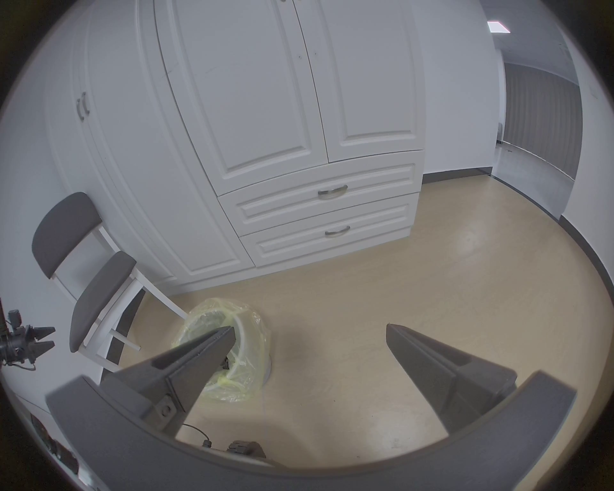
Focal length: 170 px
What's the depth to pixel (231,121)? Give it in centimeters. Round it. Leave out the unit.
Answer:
38
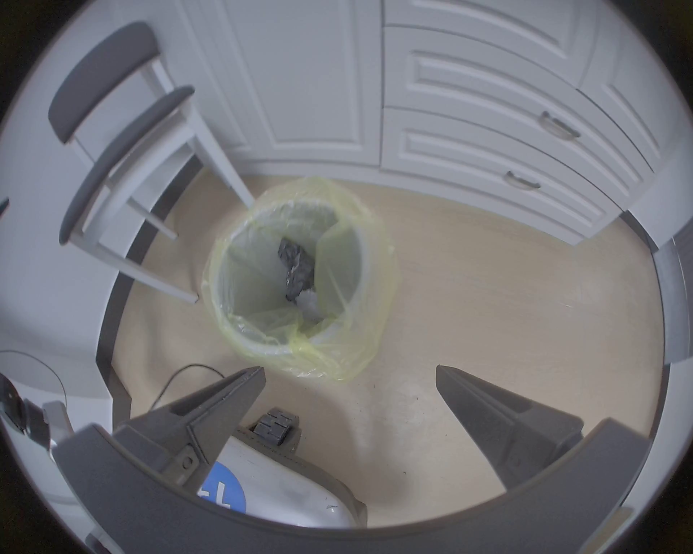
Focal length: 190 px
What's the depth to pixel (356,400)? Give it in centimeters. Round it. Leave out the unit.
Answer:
37
